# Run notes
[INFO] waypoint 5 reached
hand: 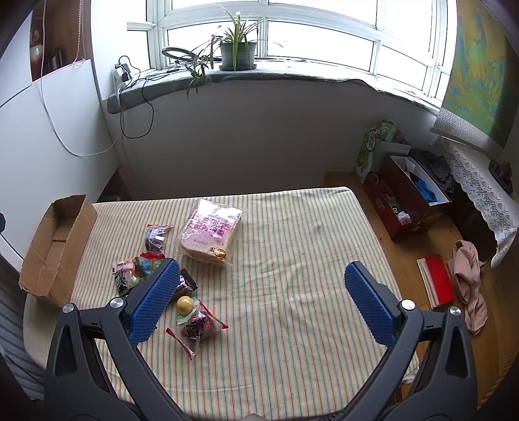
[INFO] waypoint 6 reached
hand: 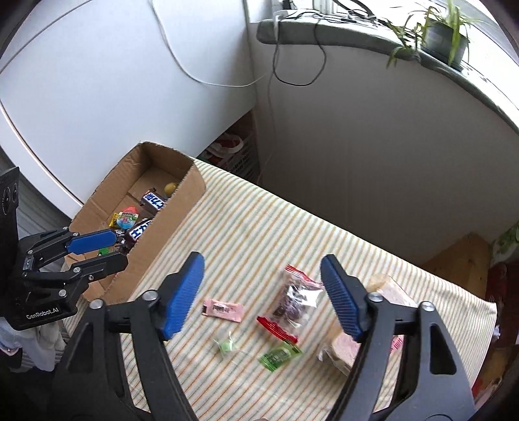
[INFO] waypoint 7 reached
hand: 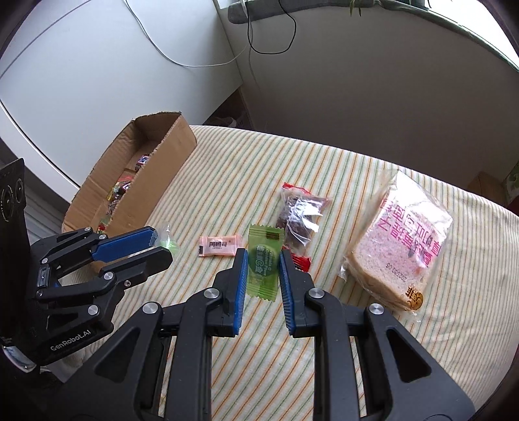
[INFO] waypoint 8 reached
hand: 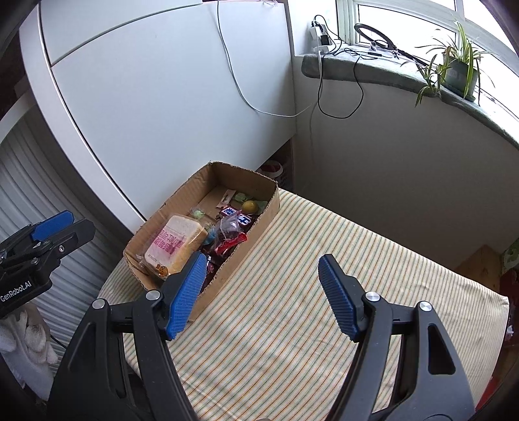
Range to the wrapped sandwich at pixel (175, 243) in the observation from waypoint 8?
27.4 cm.

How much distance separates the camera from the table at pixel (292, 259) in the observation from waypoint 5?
31.2 cm.

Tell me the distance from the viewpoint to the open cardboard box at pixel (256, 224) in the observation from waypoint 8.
27.5 cm.

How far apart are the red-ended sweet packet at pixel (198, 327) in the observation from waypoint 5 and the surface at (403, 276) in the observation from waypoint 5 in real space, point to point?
63.2 cm.

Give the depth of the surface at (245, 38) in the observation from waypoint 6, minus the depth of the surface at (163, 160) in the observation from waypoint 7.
19.4 cm.

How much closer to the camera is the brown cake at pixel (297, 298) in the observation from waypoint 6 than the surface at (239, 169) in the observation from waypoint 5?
61.9 cm.

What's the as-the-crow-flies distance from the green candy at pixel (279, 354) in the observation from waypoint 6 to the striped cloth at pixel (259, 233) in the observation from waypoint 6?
15.7 cm.

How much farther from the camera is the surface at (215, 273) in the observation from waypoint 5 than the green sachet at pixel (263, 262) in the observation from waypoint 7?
17.7 cm.

